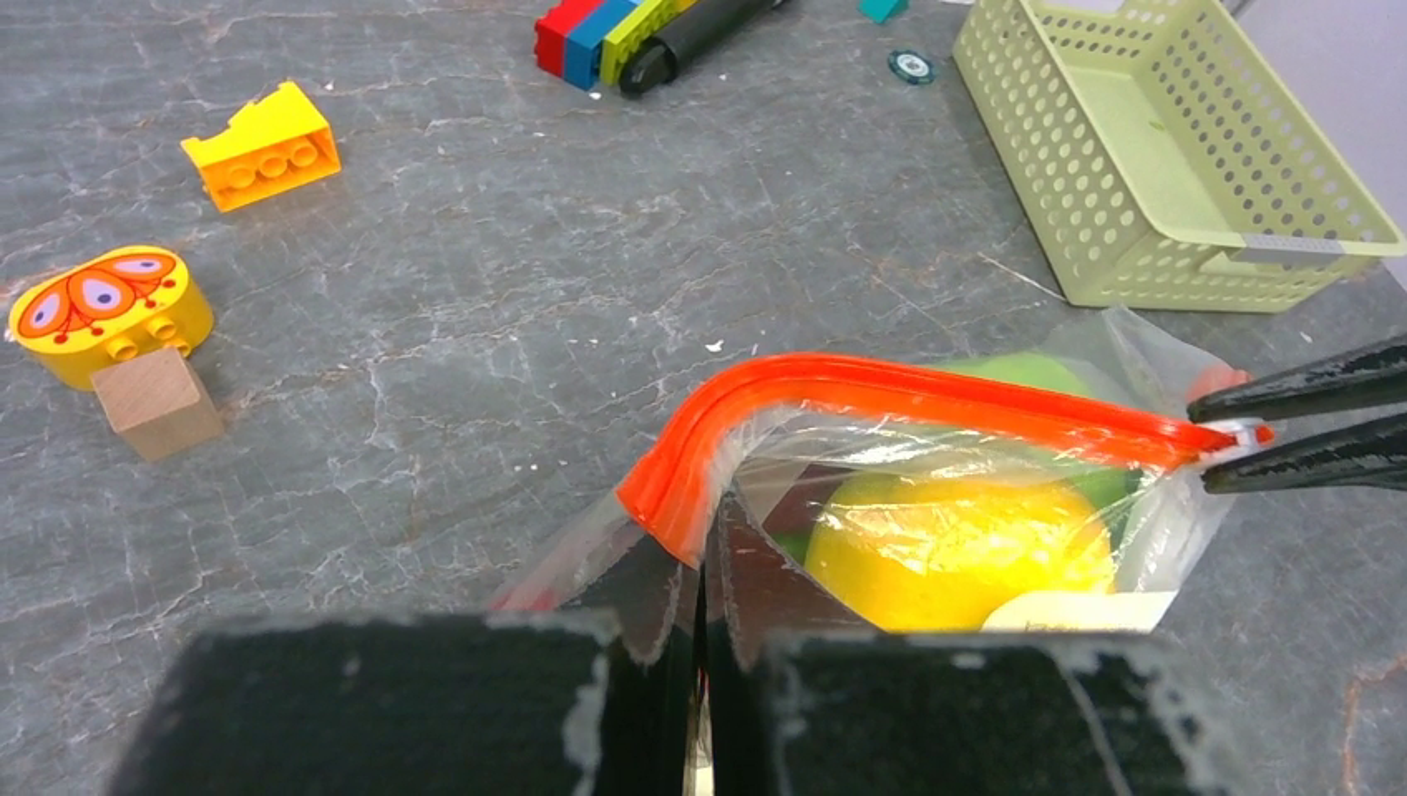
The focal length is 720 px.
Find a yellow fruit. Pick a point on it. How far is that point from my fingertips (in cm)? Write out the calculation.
Where the fingertips would meet: pixel (705, 490), depth: about 14.9 cm
Yellow fruit: pixel (929, 548), depth: about 15.7 cm
Ahead = object depth - fingertip depth = 15.7 - 14.9 = 0.8 cm
Right of the fingertips: about 4.9 cm
Down from the fingertips: about 1.4 cm
Straight-line distance = sqrt(ahead^2 + right^2 + down^2) = sqrt(0.8^2 + 4.9^2 + 1.4^2) = 5.2 cm
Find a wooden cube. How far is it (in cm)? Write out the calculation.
Position in the image: (153, 397)
Edge pixels: (139, 357), (176, 451)
Size in the image = sqrt((176 - 139)^2 + (451 - 357)^2) = 101 px
True size: about 4.1 cm
Depth = focal length * true size / size in the image = 720 * 4.1 / 101 = 29.2 cm
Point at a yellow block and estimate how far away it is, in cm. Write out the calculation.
Position in the image: (276, 148)
Edge pixels: (205, 185), (324, 119)
Size in the image = sqrt((324 - 205)^2 + (185 - 119)^2) = 136 px
True size: about 6.5 cm
Depth = focal length * true size / size in the image = 720 * 6.5 / 136 = 34.4 cm
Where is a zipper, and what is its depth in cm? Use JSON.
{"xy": [818, 382], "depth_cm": 13.4}
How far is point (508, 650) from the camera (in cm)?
3.5
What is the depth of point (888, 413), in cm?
14.1
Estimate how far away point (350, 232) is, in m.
0.37
